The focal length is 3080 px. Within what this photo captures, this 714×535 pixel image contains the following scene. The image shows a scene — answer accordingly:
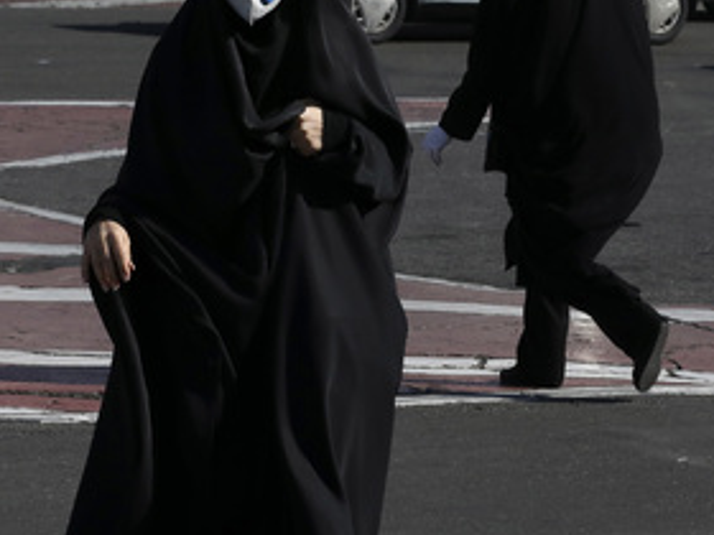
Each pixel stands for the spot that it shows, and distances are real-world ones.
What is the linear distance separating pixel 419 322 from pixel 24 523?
12.4 feet

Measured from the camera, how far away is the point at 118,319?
5.76 metres

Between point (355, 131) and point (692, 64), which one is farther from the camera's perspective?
point (692, 64)

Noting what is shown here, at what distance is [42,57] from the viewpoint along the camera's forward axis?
68.5ft

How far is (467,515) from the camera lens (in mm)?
7981

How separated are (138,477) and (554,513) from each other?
8.22ft

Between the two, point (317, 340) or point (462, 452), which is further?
point (462, 452)

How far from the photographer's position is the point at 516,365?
9.95 m

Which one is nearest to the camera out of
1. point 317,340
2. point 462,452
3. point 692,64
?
point 317,340

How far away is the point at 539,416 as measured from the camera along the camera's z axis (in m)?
9.46

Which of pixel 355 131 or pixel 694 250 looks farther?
pixel 694 250

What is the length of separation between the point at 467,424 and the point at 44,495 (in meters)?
1.65

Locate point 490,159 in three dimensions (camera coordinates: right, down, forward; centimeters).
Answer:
(43, -35, 981)

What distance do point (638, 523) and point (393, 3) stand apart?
14.2 meters

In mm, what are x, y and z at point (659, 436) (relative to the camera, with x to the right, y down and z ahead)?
(890, 499, 9106)

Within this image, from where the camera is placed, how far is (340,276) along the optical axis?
5807 mm

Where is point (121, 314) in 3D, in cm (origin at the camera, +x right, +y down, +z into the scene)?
(-44, 9, 577)

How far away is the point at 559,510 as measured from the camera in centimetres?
804

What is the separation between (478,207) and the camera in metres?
14.5

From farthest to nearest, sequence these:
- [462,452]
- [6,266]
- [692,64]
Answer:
[692,64] > [6,266] > [462,452]

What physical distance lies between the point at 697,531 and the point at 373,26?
14.3 m

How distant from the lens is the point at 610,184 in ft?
31.5

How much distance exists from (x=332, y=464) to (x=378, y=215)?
501mm
